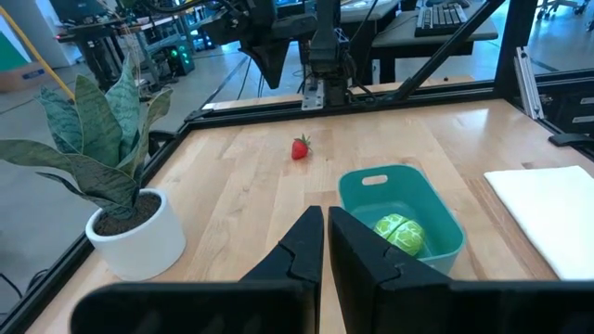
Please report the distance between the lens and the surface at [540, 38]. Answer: approx. 361.6 cm
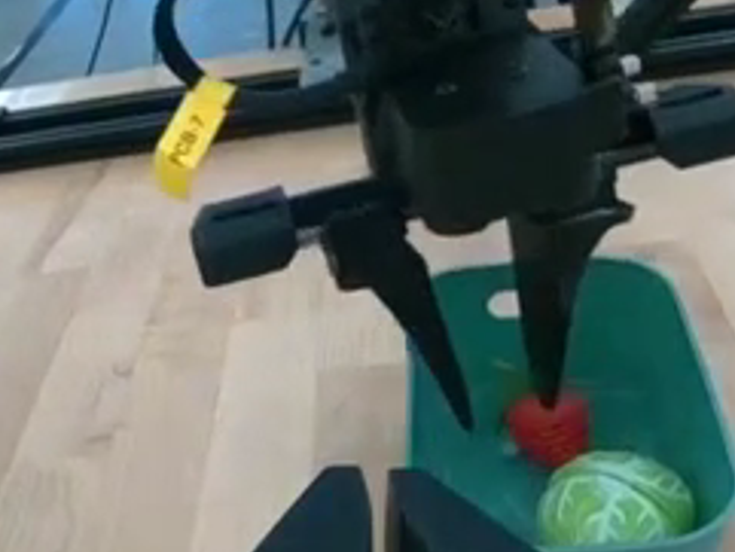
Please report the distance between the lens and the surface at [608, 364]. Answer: approx. 41.0 cm
